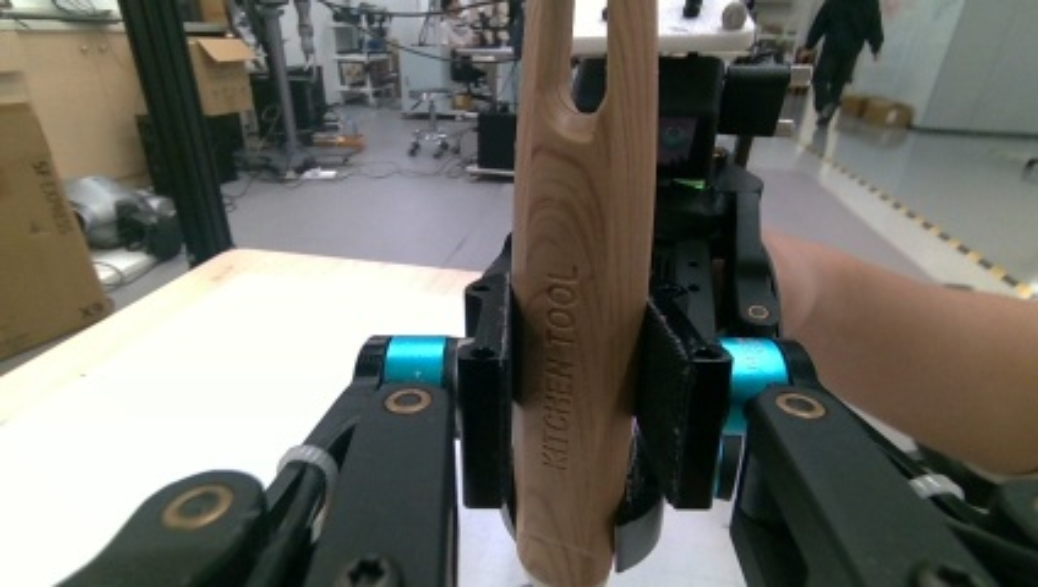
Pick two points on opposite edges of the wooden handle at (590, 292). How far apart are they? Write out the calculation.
Physical size ≈ 2.3 cm
Edge pixels: (515, 289), (647, 295)
Size in pixels = √((647 − 515)² + (295 − 289)²) = 132 px
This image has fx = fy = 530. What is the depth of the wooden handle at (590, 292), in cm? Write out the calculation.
Depth = focal length × physical size / size in pixels = 530 × 2.3 / 132 = 9.2 cm
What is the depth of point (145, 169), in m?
2.807
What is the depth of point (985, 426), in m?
0.257
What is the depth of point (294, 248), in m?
2.289
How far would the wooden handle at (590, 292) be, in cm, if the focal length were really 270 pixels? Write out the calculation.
Depth = focal length × physical size / size in pixels = 270 × 2.3 / 132 = 4.7 cm
